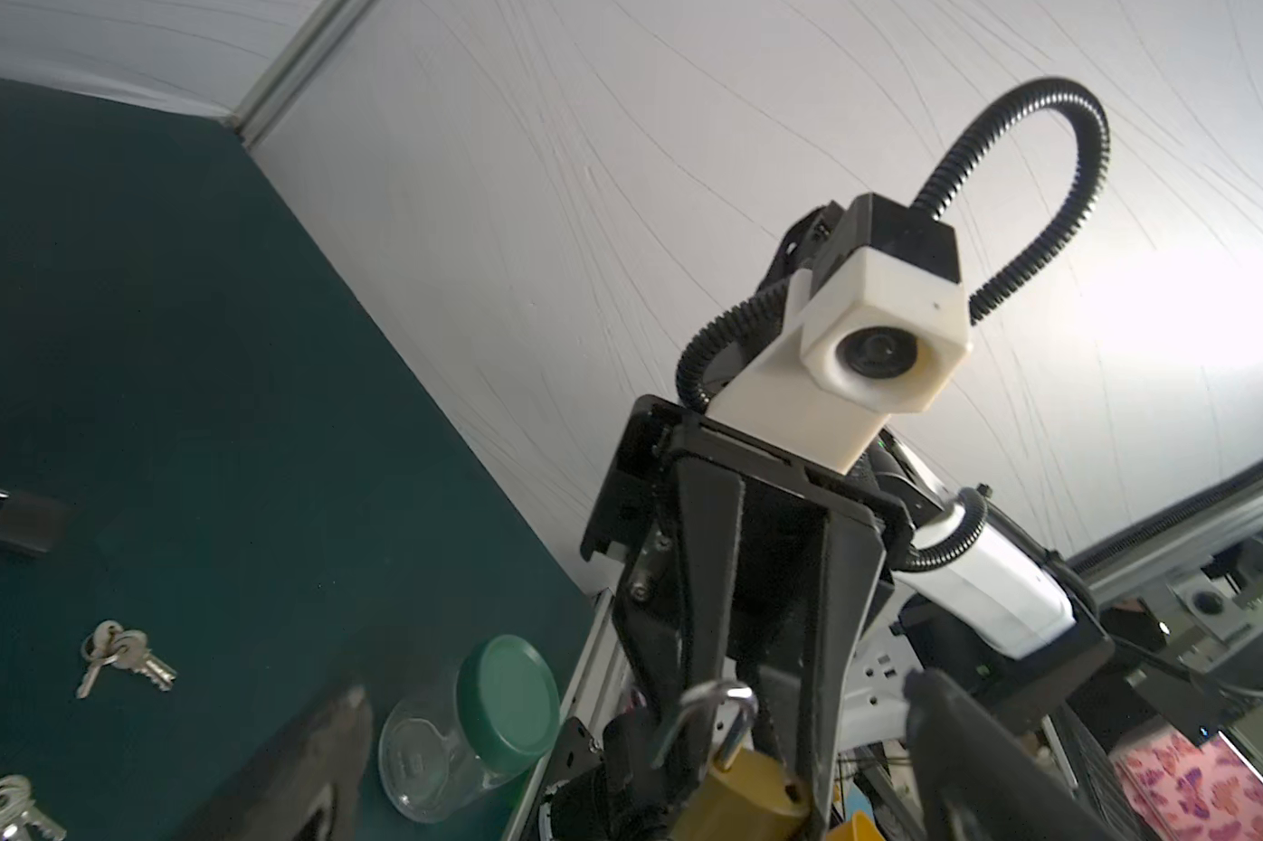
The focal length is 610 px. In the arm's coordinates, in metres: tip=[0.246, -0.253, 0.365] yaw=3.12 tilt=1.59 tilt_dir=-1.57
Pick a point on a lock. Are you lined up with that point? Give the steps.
Lock: at (738, 836)
Going straight down, the gripper lands: below the image
Offset right in the image ≈ -0.005 m
Offset up in the image ≈ -0.026 m, after correcting for the viewing angle (in raw pixels, the point is above the landing spot)
Image right, in the arm's axes = (cos(yaw), sin(yaw)) = (cos(3.12), sin(3.12)) = (-1.000, 0.022)
Image up, in the arm's axes = (-sin(yaw), cos(yaw)) = (-0.022, -1.000)
Move = offset right × image right + offset up × image up = -0.005 × (-1.000, 0.022) + (-0.026) × (-0.022, -1.000) = (0.006, 0.026) m
Goal = tip + move = (0.246, -0.253) + (0.006, 0.026) = (0.252, -0.227) m
Length of the move = √(0.006² + 0.026²) = 0.027 m
Lined up (within 0.02 m)? 0.027 ≥ 0.02, so no
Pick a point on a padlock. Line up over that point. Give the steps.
Padlock: at (26, 524)
Going straight down, the gripper lands: below the image
Offset right in the image ≈ -0.113 m
Offset up in the image ≈ 0.216 m
Image right, in the arm's axes = (cos(yaw), sin(yaw)) = (cos(3.12), sin(3.12)) = (-1.000, 0.022)
Image up, in the arm's axes = (-sin(yaw), cos(yaw)) = (-0.022, -1.000)
Move = offset right × image right + offset up × image up = -0.113 × (-1.000, 0.022) + 0.216 × (-0.022, -1.000) = (0.108, -0.218) m
Goal = tip + move = (0.246, -0.253) + (0.108, -0.218) = (0.354, -0.471) m
Length of the move = √(0.108² + (-0.218)²) = 0.243 m
Lined up before the move (within 0.02 m)? 0.243 ≥ 0.02, so no
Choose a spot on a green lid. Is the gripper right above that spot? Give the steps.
Green lid: at (509, 697)
Going straight down, the gripper lands: below the image
Offset right in the image ≈ 0.169 m
Offset up in the image ≈ 0.228 m
Image right, in the arm's axes = (cos(yaw), sin(yaw)) = (cos(3.12), sin(3.12)) = (-1.000, 0.022)
Image up, in the arm's axes = (-sin(yaw), cos(yaw)) = (-0.022, -1.000)
Move = offset right × image right + offset up × image up = 0.169 × (-1.000, 0.022) + 0.228 × (-0.022, -1.000) = (-0.174, -0.224) m
Goal = tip + move = (0.246, -0.253) + (-0.174, -0.224) = (0.072, -0.477) m
Length of the move = √((-0.174)² + (-0.224)²) = 0.284 m
Lined up (within 0.02 m)? 0.284 ≥ 0.02, so no
